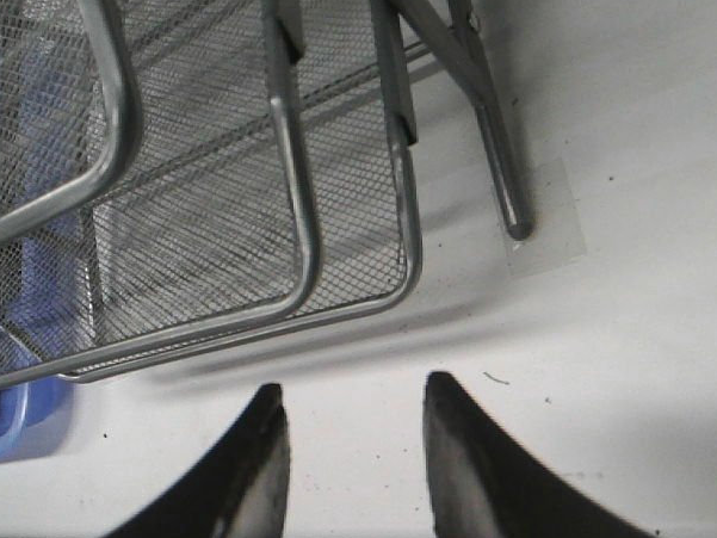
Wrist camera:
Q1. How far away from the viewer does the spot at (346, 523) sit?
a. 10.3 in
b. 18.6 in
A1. a

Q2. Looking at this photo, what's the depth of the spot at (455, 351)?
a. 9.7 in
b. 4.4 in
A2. a

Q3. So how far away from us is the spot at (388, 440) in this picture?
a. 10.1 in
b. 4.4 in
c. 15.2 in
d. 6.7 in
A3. a

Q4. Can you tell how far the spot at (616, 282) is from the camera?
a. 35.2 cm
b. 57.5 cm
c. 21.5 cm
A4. c

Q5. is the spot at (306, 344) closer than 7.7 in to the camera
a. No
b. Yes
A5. a

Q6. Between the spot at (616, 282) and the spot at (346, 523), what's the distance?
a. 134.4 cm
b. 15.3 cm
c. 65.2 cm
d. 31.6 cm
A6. b

